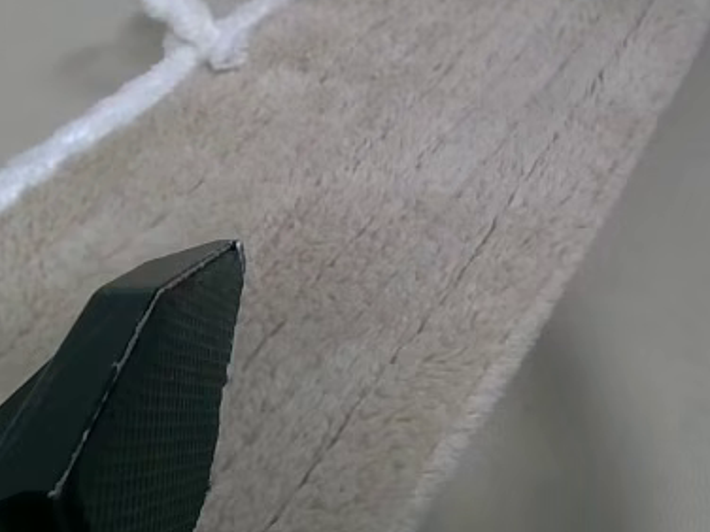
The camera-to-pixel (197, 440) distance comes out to 86 mm.
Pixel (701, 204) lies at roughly 155 mm from the camera.
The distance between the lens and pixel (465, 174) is 154 mm.
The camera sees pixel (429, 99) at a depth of 169 mm.
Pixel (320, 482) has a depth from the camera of 119 mm.
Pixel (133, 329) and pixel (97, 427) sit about 11 mm from each other.
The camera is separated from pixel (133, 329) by 73 mm.
